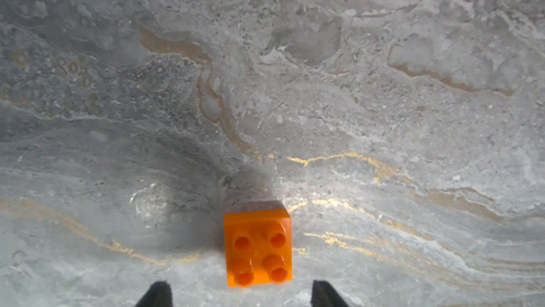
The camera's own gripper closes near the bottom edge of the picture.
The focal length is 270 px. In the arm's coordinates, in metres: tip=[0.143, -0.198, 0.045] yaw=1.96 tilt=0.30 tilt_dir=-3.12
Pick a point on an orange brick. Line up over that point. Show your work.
Orange brick: pixel (257, 232)
Where the gripper would land: (236, 253)
Gap right in the image ≈ 0.010 m
Gap up in the image ≈ 0.008 m
Image right, in the arm's axes = (cos(yaw), sin(yaw)) = (cos(1.96), sin(1.96)) = (-0.379, 0.925)
Image up, in the arm's axes = (-sin(yaw), cos(yaw)) = (-0.925, -0.379)
Move = gap right × image right + gap up × image up = 0.010 × (-0.379, 0.925) + 0.008 × (-0.925, -0.379) = (-0.011, 0.006) m
Goal = tip + move = (0.143, -0.198) + (-0.011, 0.006) = (0.132, -0.192) m
Distance to move = √((-0.011)² + 0.006²) = 0.013 m
Lined up already (within 0.02 m)? 0.013 < 0.02, so yes
